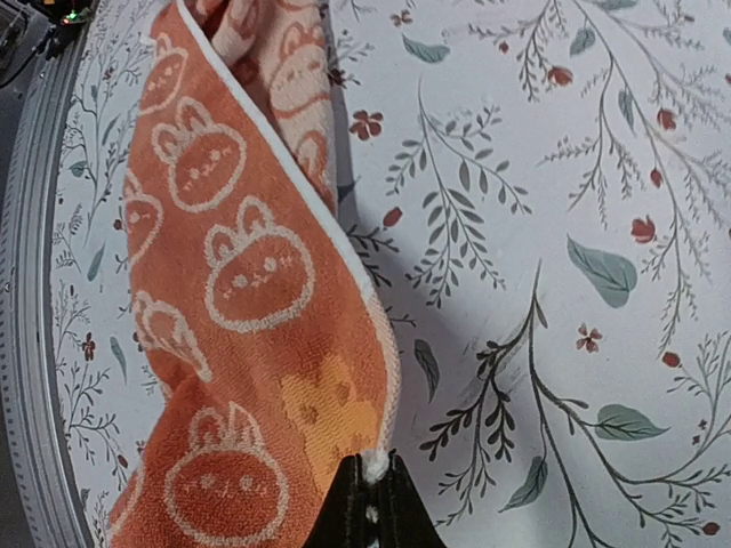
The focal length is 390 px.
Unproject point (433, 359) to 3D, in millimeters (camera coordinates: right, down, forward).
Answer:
(26, 34, 147)

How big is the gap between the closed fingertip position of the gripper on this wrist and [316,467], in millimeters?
49

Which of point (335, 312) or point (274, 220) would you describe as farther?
point (274, 220)

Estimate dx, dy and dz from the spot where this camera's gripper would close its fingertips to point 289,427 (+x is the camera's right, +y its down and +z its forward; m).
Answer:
(-0.031, 0.008, 0.046)

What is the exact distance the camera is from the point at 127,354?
0.655 feet

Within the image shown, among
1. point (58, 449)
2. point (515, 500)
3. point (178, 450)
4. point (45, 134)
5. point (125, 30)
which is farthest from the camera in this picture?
point (45, 134)

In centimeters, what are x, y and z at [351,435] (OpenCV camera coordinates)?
(-0.6, 5.8, 12.9)

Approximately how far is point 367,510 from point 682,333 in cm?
13.3

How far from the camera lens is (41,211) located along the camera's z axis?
10.44 inches

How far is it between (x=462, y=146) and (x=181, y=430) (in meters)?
0.18

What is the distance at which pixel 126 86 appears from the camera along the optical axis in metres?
0.25

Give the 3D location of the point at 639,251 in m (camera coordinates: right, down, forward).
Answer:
(0.106, -0.008, 0.127)

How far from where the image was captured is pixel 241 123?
17.5 centimetres

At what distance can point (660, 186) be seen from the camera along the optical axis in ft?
0.41

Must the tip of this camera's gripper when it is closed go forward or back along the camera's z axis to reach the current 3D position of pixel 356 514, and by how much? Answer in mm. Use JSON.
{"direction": "back", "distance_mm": 25}

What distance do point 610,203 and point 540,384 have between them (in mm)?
76

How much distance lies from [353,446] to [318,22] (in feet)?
0.69

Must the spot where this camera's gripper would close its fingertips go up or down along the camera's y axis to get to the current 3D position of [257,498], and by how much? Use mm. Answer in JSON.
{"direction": "down", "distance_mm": 44}

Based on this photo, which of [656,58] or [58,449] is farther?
[58,449]

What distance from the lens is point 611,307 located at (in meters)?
0.13

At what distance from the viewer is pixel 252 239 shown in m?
0.17

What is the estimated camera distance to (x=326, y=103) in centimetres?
17.1

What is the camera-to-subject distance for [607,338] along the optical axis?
0.13m

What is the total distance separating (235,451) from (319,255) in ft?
0.30

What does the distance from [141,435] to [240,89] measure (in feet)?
0.66

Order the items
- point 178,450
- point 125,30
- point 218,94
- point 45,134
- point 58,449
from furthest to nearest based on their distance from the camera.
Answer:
point 45,134
point 125,30
point 58,449
point 218,94
point 178,450

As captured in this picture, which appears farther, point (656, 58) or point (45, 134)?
point (45, 134)
